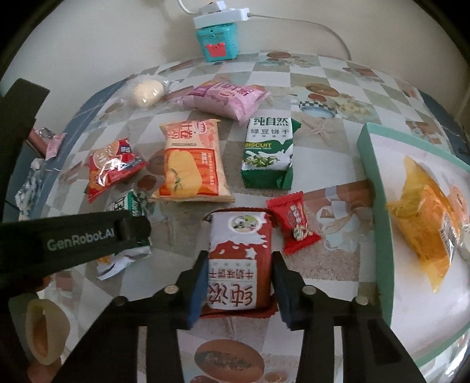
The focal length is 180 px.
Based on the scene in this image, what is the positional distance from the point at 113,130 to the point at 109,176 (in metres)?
0.175

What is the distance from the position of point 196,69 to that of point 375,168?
0.380 metres

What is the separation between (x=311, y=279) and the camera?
0.387ft

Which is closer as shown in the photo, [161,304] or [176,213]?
[161,304]

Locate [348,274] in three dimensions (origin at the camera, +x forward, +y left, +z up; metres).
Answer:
(0.114, -0.085, -0.051)

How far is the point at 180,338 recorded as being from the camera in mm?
110

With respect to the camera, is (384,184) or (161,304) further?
(384,184)

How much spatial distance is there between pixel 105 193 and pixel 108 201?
0.017 metres

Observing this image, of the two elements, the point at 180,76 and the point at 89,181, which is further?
the point at 180,76

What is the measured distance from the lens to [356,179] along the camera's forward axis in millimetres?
145

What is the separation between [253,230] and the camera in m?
0.113

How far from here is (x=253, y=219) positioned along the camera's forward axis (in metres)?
0.116

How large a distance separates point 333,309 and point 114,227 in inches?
4.18

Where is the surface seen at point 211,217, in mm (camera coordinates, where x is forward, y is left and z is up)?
(124, 19, -7)

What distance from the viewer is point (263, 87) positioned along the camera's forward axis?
8.80 inches

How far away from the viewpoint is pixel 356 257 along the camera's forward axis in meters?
0.118

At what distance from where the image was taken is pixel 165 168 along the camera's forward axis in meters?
0.133
